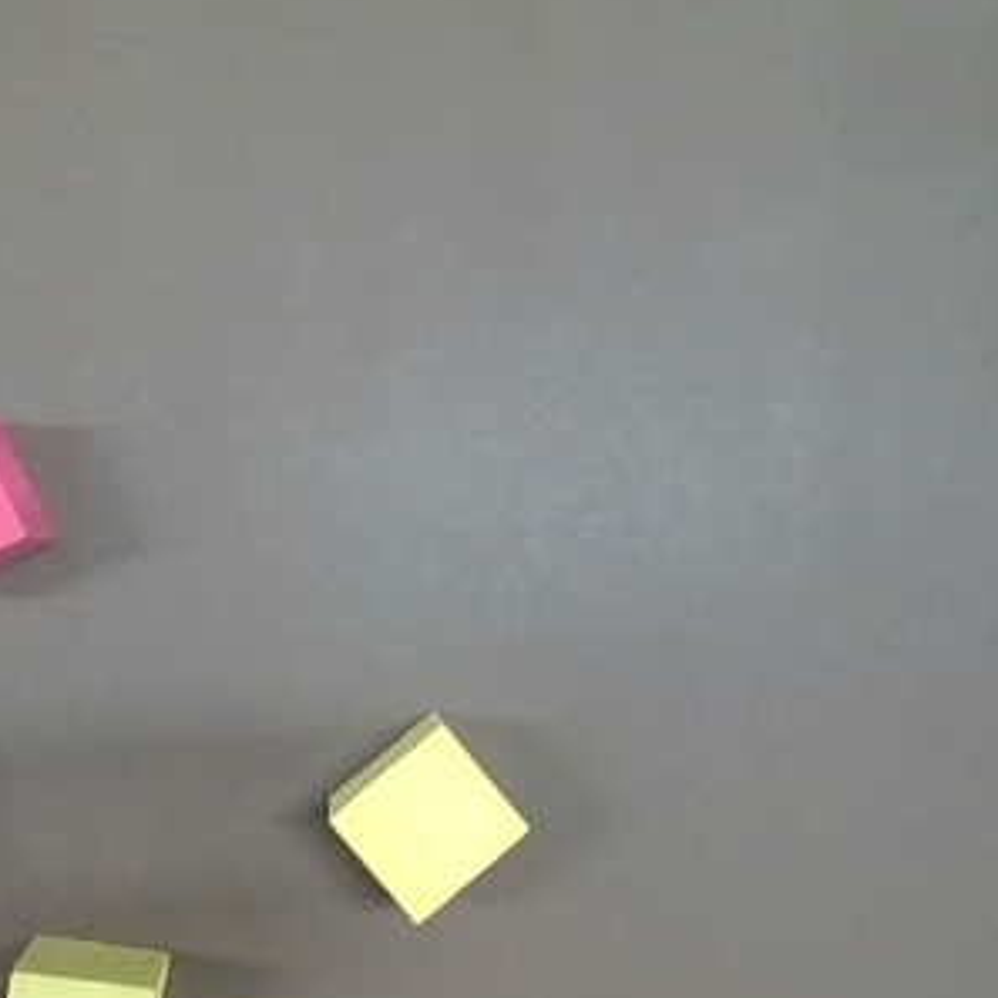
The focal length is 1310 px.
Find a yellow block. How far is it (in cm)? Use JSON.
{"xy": [425, 821], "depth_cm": 55.5}
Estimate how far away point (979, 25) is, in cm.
59.2
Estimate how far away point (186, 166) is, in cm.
58.8
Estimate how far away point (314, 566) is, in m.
0.602
